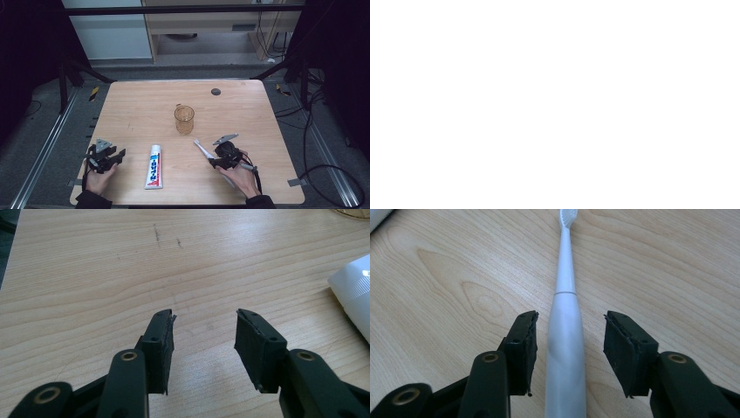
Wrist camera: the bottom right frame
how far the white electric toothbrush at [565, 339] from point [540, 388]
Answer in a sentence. The actual distance between the white electric toothbrush at [565, 339] and point [540, 388] is close to 0.051 m.
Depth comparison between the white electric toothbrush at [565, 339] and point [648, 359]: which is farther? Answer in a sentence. Looking at the white electric toothbrush at [565, 339] and point [648, 359], the one further back is the white electric toothbrush at [565, 339].
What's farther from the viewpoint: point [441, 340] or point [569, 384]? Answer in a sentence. Of point [441, 340] and point [569, 384], the one farther from the camera is point [441, 340].
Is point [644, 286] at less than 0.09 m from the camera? no
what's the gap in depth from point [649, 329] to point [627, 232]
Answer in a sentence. Point [627, 232] is farther from the camera than point [649, 329] by 0.021 m.
